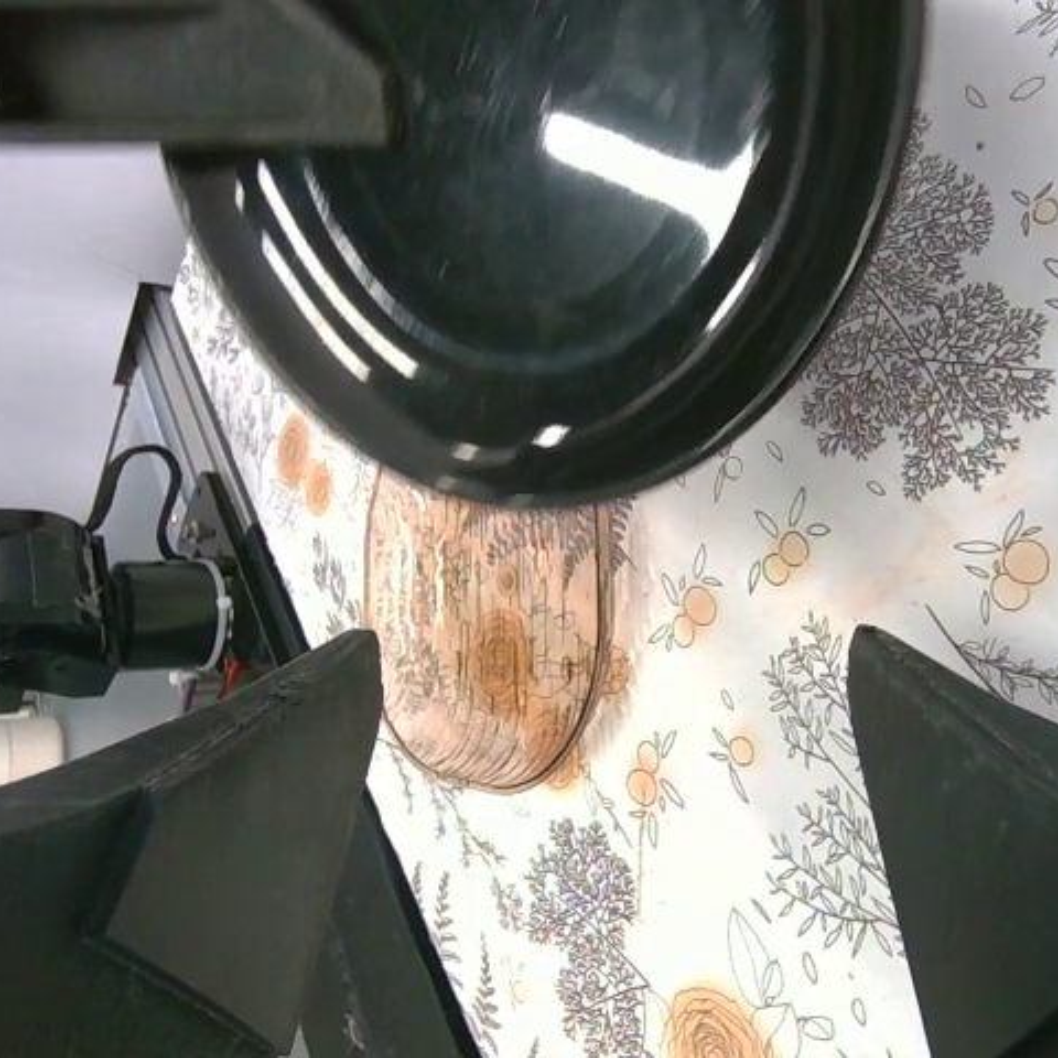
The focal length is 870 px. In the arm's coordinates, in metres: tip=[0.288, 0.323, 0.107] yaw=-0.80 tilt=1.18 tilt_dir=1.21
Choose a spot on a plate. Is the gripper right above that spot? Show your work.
Plate: pixel (556, 221)
Going straight down, the gripper lands at: (883, 648)
Error right in the image ≈ 0.000 m
Error up in the image ≈ 0.074 m
Image right, in the arm's axes = (cos(yaw), sin(yaw)) = (cos(-0.80), sin(-0.80)) = (0.697, -0.717)
Image up, in the arm's axes = (-sin(yaw), cos(yaw)) = (0.717, 0.697)
Move = error right × image right + error up × image up = 0.000 × (0.697, -0.717) + 0.074 × (0.717, 0.697) = (0.053, 0.052) m
Target = tip + move = (0.288, 0.323) + (0.053, 0.052) = (0.341, 0.375) m
Length of the move = √(0.053² + 0.052²) = 0.074 m
Lined up (within 0.02 m)? 0.074 ≥ 0.02, so no
